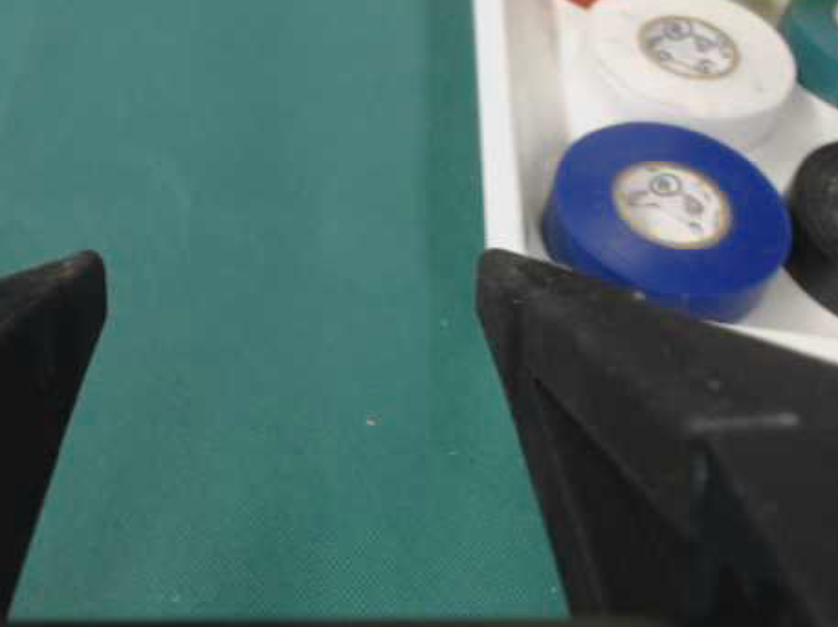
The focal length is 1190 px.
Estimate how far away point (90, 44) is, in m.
0.435
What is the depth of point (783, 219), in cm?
37.6
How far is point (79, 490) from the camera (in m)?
0.313
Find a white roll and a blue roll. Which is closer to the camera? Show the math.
White roll: pixel (684, 55), depth ≈ 43.0 cm
Blue roll: pixel (661, 211), depth ≈ 37.6 cm
Comparison: 37.6 < 43.0
Answer: blue roll
